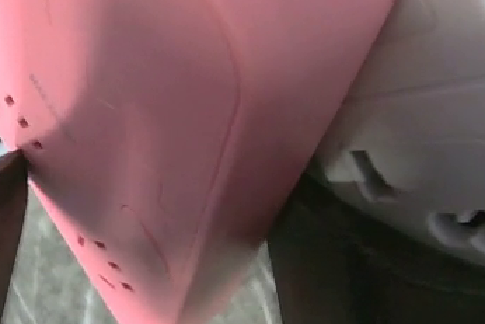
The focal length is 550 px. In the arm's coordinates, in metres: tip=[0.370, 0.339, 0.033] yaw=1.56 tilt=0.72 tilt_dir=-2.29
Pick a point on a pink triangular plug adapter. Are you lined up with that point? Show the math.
Pink triangular plug adapter: pixel (126, 77)
Going straight down, the gripper lands at: (143, 169)
Offset right in the picture: about 0.028 m, ignoring height (the point only appears left of the landing spot because of the viewpoint)
Offset up in the picture: about 0.046 m
Picture right, in the arm's axes = (cos(yaw), sin(yaw)) = (cos(1.56), sin(1.56)) = (0.011, 1.000)
Picture up, in the arm's axes = (-sin(yaw), cos(yaw)) = (-1.000, 0.011)
Move = offset right * picture right + offset up * picture up = 0.028 * (0.011, 1.000) + 0.046 * (-1.000, 0.011) = (-0.046, 0.029) m
Goal = tip + move = (0.370, 0.339) + (-0.046, 0.029) = (0.324, 0.368) m
Length of the move = sqrt((-0.046)^2 + 0.029^2) = 0.054 m
Lined up (within 0.02 m)? 0.054 >= 0.02, so no
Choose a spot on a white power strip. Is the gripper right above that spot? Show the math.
White power strip: pixel (434, 20)
Going straight down, the gripper lands at: (143, 169)
Offset right in the picture: about 0.067 m
Offset up in the picture: about 0.058 m
Picture right, in the arm's axes = (cos(yaw), sin(yaw)) = (cos(1.56), sin(1.56)) = (0.011, 1.000)
Picture up, in the arm's axes = (-sin(yaw), cos(yaw)) = (-1.000, 0.011)
Move = offset right * picture right + offset up * picture up = 0.067 * (0.011, 1.000) + 0.058 * (-1.000, 0.011) = (-0.057, 0.068) m
Goal = tip + move = (0.370, 0.339) + (-0.057, 0.068) = (0.313, 0.407) m
Length of the move = sqrt((-0.057)^2 + 0.068^2) = 0.089 m
Lined up (within 0.02 m)? 0.089 >= 0.02, so no
